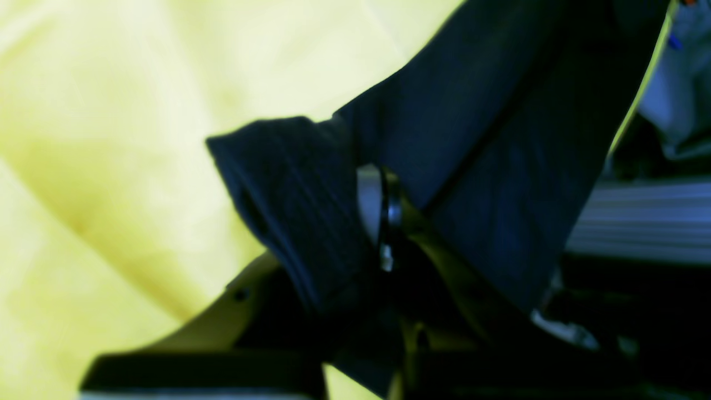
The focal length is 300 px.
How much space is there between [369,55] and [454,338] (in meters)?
0.197

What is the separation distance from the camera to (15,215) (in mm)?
139

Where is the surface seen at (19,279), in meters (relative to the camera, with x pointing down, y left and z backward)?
(0.036, 0.161, -0.138)

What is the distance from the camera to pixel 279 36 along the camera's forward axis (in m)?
0.188

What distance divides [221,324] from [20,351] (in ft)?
0.524

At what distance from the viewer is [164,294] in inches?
6.41

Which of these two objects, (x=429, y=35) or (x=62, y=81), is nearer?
(x=62, y=81)

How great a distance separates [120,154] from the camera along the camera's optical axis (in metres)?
0.155

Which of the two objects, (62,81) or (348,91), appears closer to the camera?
(62,81)

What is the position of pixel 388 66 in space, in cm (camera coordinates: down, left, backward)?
(-9.6, -1.9, -21.1)

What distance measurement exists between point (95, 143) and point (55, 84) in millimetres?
32

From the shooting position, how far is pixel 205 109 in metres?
0.172

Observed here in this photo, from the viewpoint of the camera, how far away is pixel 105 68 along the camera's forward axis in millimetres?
154

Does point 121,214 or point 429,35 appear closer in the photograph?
point 121,214

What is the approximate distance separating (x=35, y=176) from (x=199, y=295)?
0.096 m

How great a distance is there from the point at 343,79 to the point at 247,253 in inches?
5.03

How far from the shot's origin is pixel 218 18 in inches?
6.88

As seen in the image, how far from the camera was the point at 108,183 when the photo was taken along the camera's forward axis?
15.2 centimetres

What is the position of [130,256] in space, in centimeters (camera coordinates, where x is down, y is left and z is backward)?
(2.8, 12.1, -15.7)

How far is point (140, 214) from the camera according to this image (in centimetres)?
15.8

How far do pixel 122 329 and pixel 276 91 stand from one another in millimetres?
156
